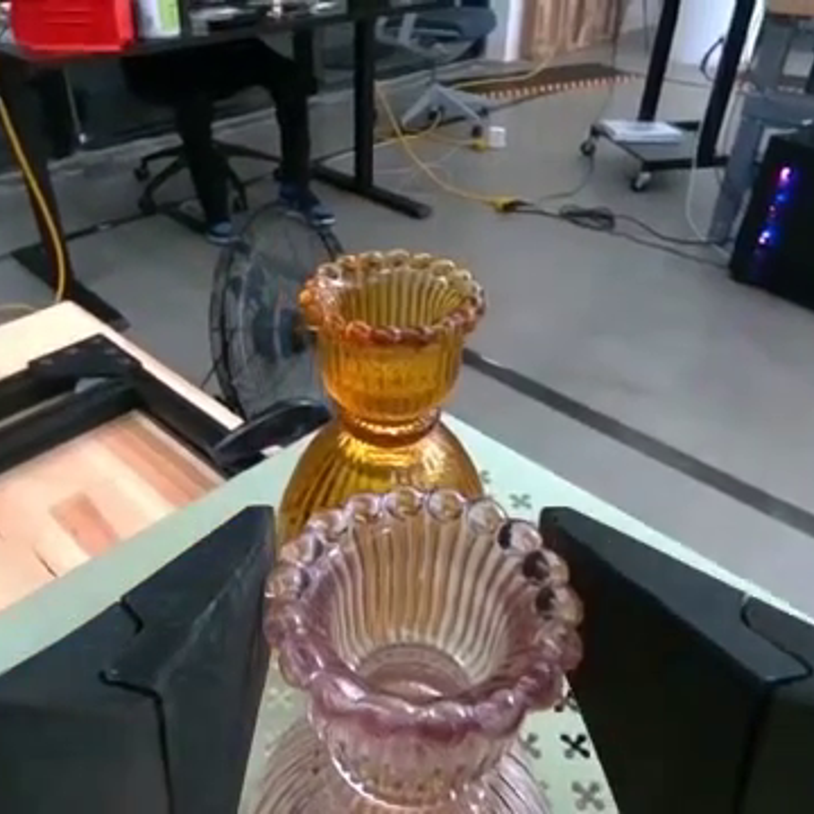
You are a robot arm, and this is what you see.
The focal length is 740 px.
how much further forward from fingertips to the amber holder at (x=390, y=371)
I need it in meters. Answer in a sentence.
Along where the gripper points, the separation between its tips and the amber holder at (x=390, y=371) is 0.044 meters.

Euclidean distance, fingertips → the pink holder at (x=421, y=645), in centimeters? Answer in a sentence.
Distance from the claw tips to the pink holder at (x=421, y=645) is estimated at 1.7 centimeters.

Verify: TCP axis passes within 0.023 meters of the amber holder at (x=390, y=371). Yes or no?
Yes

